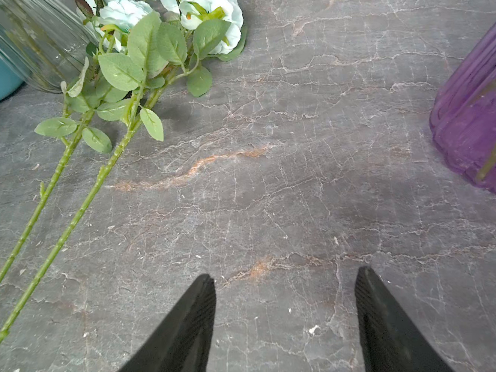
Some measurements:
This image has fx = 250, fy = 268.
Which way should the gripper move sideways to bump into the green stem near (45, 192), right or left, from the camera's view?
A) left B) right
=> A)
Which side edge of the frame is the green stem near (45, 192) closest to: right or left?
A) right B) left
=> B)
